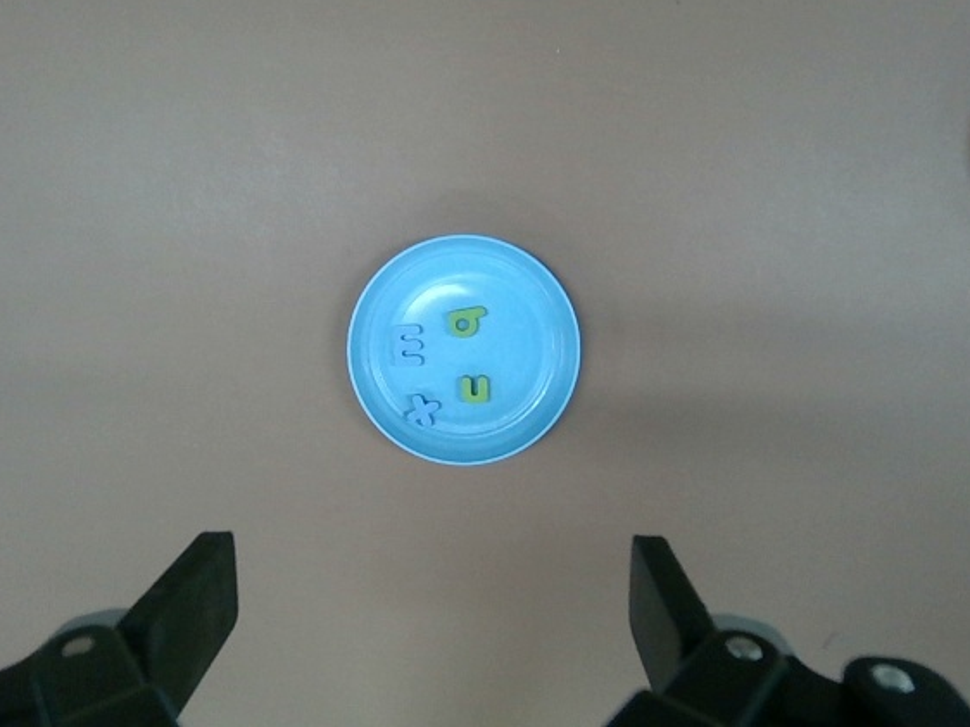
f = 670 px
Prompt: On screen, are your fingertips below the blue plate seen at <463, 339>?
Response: yes

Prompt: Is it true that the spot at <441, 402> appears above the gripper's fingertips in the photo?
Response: yes

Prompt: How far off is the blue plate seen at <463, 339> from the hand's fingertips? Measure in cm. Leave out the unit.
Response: 43.4

